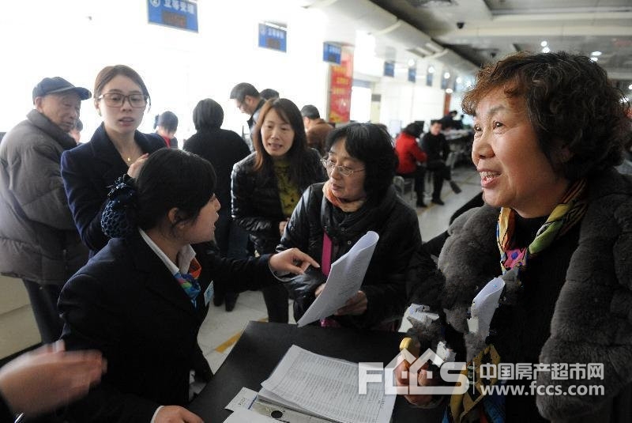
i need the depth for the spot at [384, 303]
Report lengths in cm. 136.7 cm
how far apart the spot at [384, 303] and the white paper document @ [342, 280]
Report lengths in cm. 28.3 cm
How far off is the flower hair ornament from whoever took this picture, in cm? 109.3 cm
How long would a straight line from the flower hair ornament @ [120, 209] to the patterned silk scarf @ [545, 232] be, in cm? 87.3 cm
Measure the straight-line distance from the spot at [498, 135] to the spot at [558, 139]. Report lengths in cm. 9.7 cm
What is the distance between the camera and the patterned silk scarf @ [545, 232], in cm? 88.2 cm
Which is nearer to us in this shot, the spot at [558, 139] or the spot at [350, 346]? The spot at [558, 139]
